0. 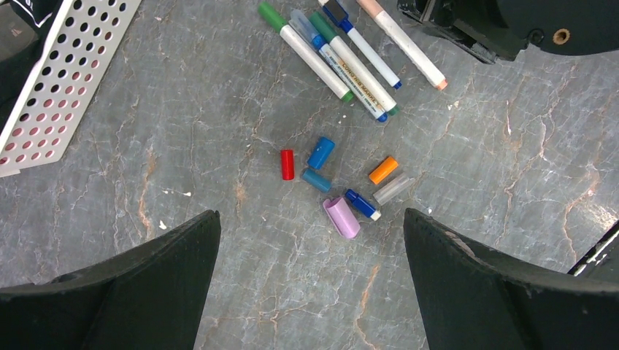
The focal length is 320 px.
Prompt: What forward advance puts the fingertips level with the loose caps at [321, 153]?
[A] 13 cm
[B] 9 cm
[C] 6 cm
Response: A

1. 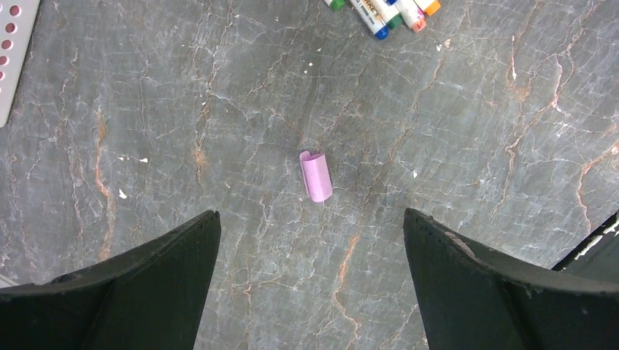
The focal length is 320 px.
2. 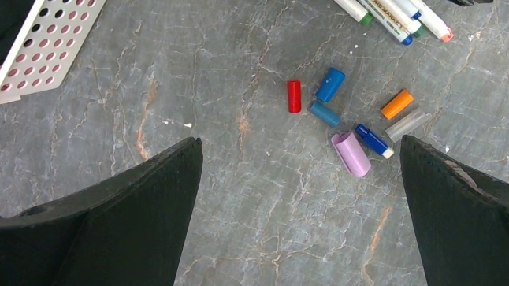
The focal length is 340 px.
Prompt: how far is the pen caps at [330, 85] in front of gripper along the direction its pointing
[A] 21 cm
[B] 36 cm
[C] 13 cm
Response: C

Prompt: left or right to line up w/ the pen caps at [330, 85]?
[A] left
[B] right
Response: B

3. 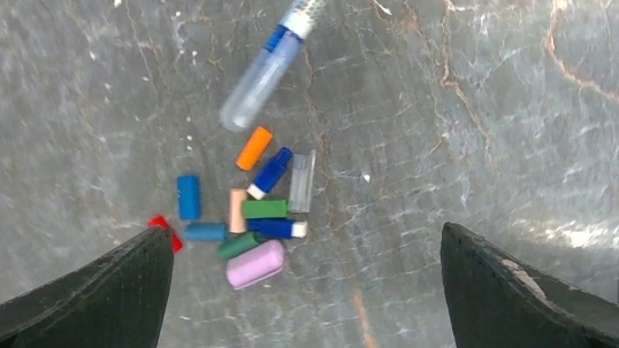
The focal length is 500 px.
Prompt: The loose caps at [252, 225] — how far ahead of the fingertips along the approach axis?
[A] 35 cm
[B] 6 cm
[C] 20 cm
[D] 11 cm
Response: D

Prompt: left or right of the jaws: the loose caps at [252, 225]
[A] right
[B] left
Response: B

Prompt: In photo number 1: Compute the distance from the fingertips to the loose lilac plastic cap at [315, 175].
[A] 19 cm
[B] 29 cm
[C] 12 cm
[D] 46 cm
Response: C

